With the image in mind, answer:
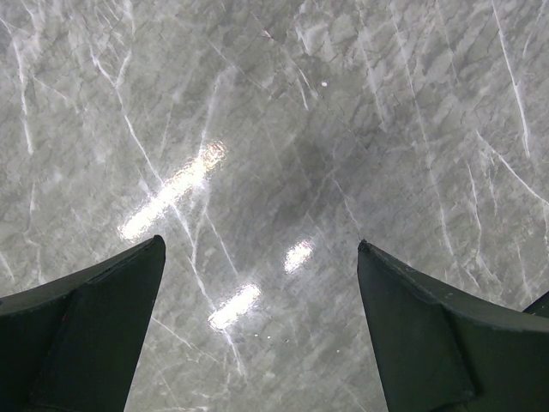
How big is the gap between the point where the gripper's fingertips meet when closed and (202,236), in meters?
0.129

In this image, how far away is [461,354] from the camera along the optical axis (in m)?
0.067

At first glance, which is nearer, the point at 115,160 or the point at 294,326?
the point at 115,160

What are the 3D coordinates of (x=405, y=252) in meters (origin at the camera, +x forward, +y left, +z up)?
(0.274, -0.108, -0.037)

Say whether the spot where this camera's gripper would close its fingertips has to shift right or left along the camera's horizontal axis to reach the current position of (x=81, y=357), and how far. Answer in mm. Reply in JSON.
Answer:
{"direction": "left", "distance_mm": 44}

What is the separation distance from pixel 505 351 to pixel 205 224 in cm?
23.1

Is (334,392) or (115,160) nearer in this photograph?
(115,160)

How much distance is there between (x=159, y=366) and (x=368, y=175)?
235mm

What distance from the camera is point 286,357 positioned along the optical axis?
0.932 feet

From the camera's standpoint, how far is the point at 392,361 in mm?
105

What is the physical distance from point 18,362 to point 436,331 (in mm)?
89

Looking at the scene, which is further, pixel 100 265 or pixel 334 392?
pixel 334 392

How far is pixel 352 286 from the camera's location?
0.277 meters

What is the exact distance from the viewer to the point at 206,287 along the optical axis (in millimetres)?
273

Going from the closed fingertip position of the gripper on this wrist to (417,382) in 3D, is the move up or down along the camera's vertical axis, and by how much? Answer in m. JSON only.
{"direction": "down", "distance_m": 0.028}

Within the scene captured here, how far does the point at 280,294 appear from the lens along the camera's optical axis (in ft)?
0.906

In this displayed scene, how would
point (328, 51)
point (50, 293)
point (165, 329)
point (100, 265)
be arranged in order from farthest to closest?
point (165, 329)
point (328, 51)
point (100, 265)
point (50, 293)

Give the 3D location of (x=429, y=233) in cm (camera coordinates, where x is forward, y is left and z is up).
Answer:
(27.3, -12.7, -2.0)

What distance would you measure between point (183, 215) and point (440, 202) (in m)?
0.206

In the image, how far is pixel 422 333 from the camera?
84 millimetres

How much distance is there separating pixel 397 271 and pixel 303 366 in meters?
0.214

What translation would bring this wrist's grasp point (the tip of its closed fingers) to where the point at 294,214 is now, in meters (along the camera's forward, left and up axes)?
(0.118, -0.023, 0.013)

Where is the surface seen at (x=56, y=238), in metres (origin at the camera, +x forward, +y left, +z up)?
(0.264, 0.172, -0.024)

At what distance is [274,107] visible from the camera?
0.840 feet

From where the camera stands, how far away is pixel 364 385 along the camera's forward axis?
0.951 feet

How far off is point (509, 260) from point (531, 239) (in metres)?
0.025

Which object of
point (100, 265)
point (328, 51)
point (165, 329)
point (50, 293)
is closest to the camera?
point (50, 293)
